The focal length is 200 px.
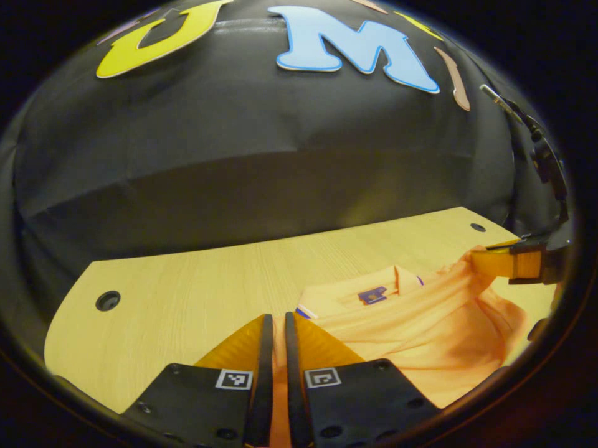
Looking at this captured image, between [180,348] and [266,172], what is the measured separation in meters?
0.311

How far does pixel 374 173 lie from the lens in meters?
0.371

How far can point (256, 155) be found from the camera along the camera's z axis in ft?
0.989

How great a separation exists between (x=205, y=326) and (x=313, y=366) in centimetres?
16.7

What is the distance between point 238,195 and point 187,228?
12.2cm

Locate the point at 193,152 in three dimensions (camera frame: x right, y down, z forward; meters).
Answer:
(-0.167, -0.135, 0.271)

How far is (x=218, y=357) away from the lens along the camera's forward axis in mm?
72

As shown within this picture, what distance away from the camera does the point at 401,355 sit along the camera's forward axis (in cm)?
13.4

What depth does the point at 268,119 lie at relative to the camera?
28.0cm

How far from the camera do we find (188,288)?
9.26 inches

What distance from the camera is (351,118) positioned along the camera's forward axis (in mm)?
309

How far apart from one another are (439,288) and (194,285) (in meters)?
0.344

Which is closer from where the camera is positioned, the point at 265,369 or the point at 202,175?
the point at 265,369

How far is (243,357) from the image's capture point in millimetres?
75

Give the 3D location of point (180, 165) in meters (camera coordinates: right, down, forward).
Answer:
(-0.192, -0.113, 0.273)

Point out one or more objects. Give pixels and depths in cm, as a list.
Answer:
- shirt (413,329): 15.9 cm
- pale wooden table (177,292): 22.5 cm
- collar (369,289): 23.5 cm

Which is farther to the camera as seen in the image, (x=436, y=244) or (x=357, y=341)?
(x=436, y=244)

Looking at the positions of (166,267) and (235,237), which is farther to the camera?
(235,237)
